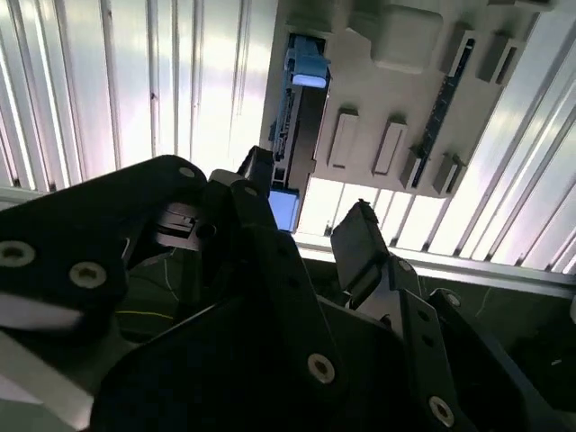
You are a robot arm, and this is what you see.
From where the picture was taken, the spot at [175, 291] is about 1552 mm away.
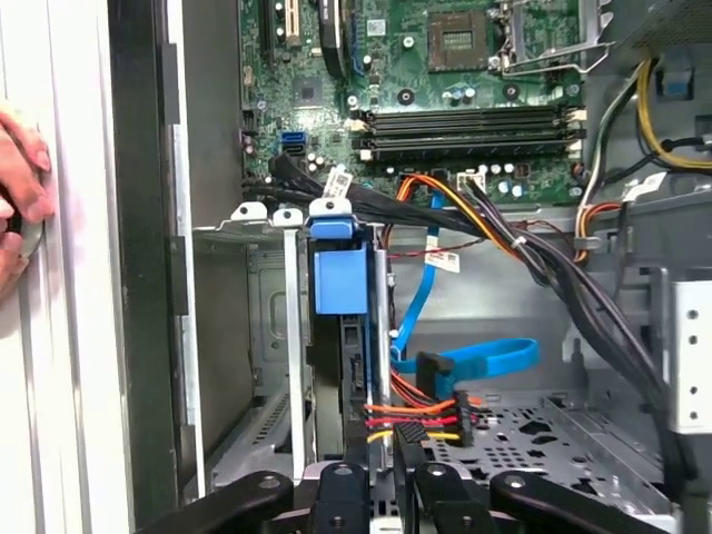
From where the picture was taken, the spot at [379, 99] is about 320 mm away.
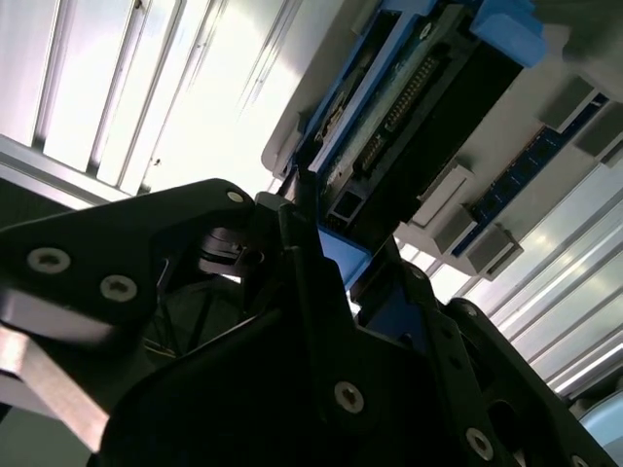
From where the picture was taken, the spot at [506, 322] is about 365 mm away.
